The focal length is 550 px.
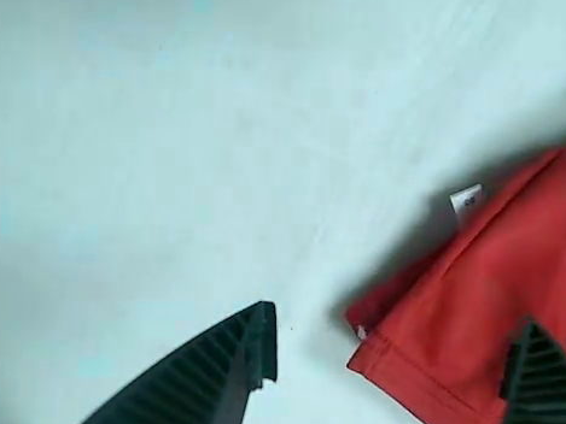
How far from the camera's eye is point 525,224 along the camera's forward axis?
0.743 feet

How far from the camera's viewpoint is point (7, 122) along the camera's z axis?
221mm

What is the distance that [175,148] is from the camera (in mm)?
229

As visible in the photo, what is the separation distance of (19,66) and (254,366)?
6.37 inches

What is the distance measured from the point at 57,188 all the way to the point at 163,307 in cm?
6.9

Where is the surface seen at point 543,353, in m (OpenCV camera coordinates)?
(0.052, 0.028, 0.108)

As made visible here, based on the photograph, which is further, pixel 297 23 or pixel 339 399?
pixel 339 399

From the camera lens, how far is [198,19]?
0.21 metres

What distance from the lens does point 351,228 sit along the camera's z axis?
24.5 centimetres

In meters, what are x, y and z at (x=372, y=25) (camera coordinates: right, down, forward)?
(0.035, -0.074, 0.221)

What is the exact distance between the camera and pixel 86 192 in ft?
0.76

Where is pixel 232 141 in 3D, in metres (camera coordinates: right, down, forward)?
(-0.021, -0.029, 0.230)

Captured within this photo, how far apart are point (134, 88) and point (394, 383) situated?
16.9 centimetres

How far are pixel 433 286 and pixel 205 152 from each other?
111mm

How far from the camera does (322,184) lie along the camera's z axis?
23.8 centimetres

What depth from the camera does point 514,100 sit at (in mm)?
235

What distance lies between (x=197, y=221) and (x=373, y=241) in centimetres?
7.9

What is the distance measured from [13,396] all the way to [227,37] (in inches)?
7.57

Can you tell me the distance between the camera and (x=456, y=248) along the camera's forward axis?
226 millimetres
